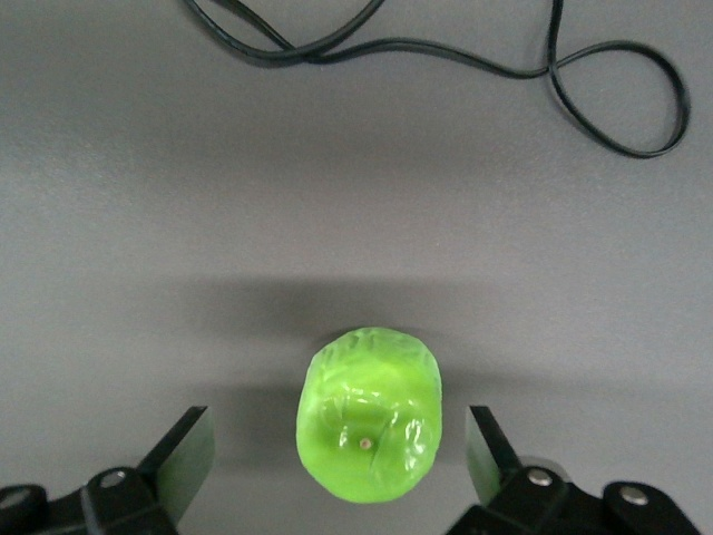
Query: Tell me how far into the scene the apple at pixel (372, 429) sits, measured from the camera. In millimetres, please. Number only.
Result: 171
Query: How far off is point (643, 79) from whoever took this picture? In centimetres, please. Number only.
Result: 21.5
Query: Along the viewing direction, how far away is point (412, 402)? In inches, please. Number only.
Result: 6.9
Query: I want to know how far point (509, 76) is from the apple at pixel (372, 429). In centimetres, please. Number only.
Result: 18.3
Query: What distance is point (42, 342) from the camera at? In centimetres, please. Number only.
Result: 25.1
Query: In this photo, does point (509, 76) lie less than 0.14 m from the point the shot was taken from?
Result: no
